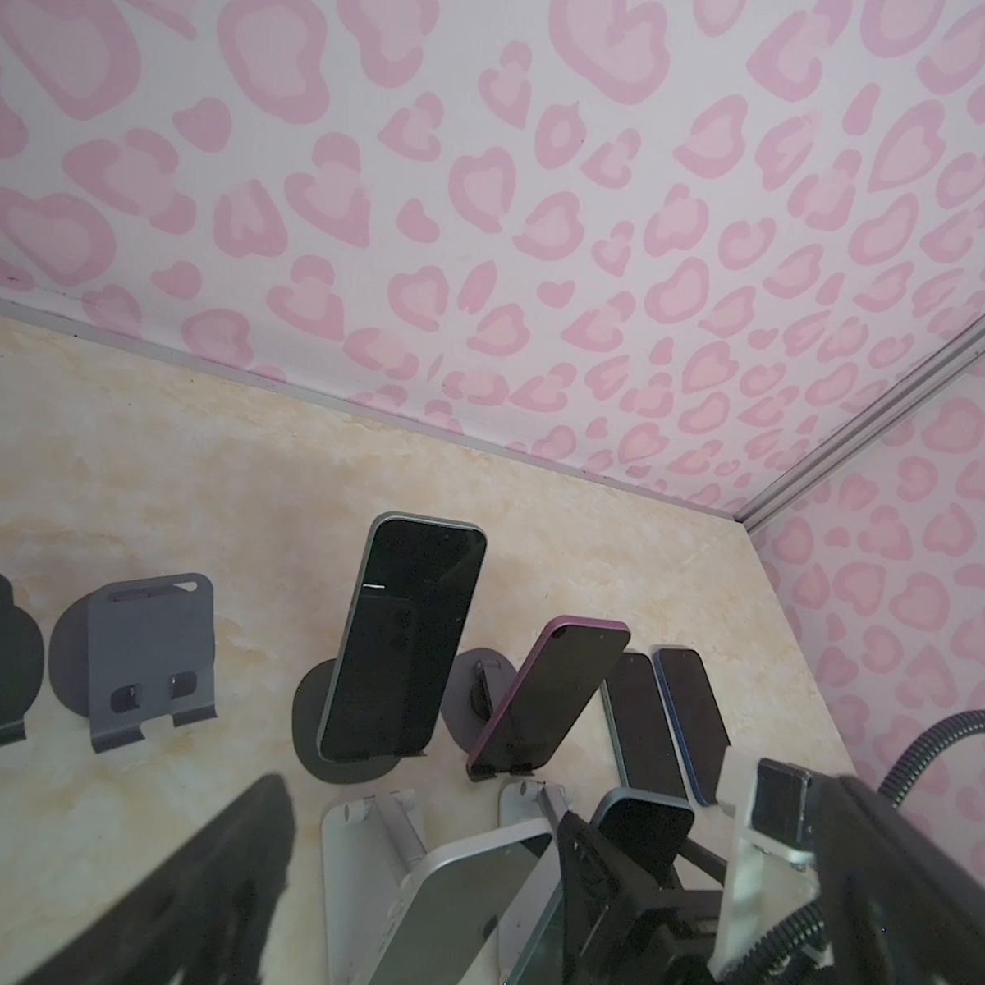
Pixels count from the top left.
To bring the tool in line with the purple phone at pixel 576,651, nudge it right.
The Euclidean distance from the gripper fingertips to the smaller stand at pixel 308,689 is 347 millimetres.
Only counting the approach direction, the purple phone at pixel 576,651 is forward of the fingertip plane by 228 millimetres.
